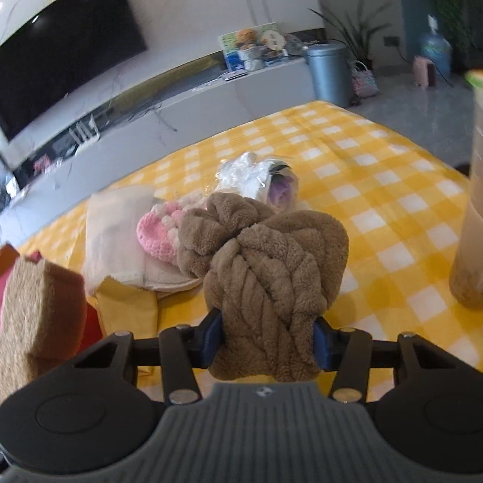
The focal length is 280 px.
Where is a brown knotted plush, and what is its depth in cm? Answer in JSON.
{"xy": [275, 277], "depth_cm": 12.7}
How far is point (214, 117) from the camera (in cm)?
147.1
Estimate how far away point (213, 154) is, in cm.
45.8
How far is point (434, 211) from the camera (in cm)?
24.8
